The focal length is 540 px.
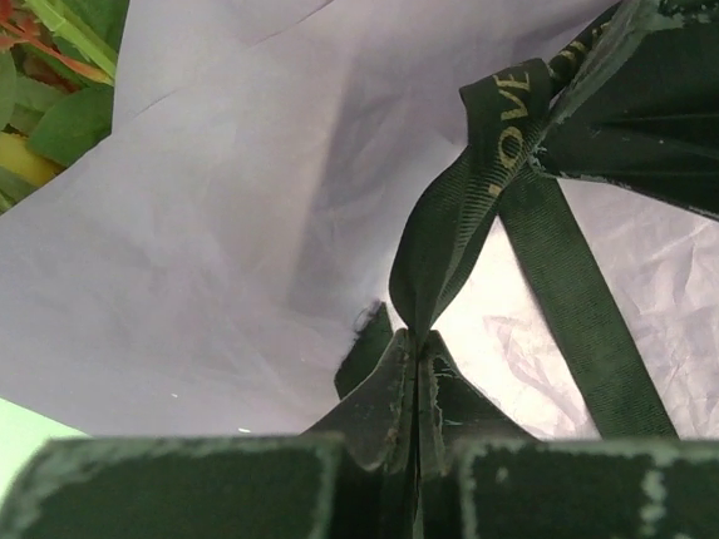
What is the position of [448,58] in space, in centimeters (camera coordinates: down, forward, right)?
(-6.6, 16.6, 2.8)

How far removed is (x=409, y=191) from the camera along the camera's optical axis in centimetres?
17.7

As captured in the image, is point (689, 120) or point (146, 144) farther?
point (146, 144)

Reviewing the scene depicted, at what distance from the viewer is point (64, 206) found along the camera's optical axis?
18.6 centimetres

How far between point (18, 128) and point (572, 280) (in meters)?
0.207

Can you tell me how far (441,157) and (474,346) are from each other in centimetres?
6.7

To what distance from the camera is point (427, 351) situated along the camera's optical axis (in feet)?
0.395

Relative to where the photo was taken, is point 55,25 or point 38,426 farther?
point 38,426

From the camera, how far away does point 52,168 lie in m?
0.213

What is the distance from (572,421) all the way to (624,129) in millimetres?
110

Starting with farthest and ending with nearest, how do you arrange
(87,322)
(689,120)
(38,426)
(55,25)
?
1. (38,426)
2. (87,322)
3. (55,25)
4. (689,120)

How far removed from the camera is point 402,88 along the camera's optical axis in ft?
0.555

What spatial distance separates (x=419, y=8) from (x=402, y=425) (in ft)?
0.433

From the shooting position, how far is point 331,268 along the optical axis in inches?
7.28

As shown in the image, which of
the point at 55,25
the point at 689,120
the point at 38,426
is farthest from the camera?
the point at 38,426

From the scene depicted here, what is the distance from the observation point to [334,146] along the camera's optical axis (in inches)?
6.87

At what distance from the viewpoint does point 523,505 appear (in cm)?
3.0

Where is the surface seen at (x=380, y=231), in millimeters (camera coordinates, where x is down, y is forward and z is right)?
(-13, 181, 8)

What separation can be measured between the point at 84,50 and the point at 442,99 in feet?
0.355

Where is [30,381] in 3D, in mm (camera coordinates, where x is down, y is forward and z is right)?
(42, 213, -120)

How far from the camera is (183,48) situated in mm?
171

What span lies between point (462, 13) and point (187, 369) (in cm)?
15.1

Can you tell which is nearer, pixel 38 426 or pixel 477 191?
pixel 477 191
